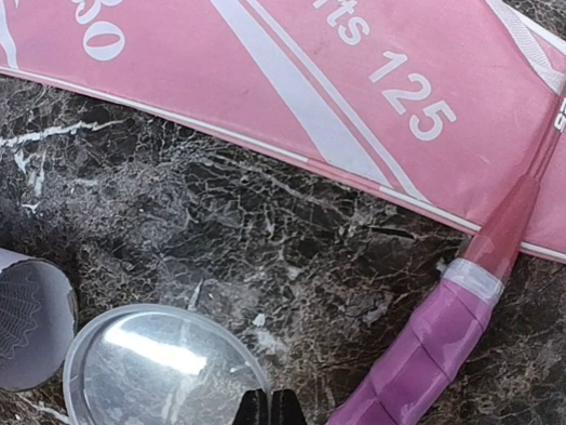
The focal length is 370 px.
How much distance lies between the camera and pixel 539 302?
4.95 inches

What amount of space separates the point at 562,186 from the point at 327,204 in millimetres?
98

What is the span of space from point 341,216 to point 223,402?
8.5cm

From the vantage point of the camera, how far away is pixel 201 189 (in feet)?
0.539

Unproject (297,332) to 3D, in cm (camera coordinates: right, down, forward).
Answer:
(0.6, 4.9, 14.6)

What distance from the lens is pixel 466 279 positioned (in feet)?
0.369

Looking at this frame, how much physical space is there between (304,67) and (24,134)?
0.185 metres

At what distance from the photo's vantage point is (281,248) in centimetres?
15.3

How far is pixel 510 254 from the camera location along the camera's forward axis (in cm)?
11.2

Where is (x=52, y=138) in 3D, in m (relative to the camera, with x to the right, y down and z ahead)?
(-0.139, -0.045, 0.192)

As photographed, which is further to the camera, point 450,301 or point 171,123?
point 171,123

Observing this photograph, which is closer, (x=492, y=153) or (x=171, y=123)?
(x=492, y=153)

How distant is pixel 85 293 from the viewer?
0.560 ft

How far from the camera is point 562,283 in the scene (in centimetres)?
12.4

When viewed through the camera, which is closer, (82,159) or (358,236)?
(358,236)

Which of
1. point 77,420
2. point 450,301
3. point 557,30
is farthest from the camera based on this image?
point 557,30

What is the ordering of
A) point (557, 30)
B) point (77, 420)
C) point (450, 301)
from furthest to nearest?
point (557, 30), point (450, 301), point (77, 420)

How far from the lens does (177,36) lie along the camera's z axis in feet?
0.557

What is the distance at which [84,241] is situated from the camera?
0.575 ft

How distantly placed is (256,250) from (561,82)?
0.155m

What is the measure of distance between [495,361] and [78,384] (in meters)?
0.153

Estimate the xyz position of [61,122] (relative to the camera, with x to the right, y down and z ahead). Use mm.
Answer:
(-134, -55, 192)

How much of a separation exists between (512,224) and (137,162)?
168 millimetres
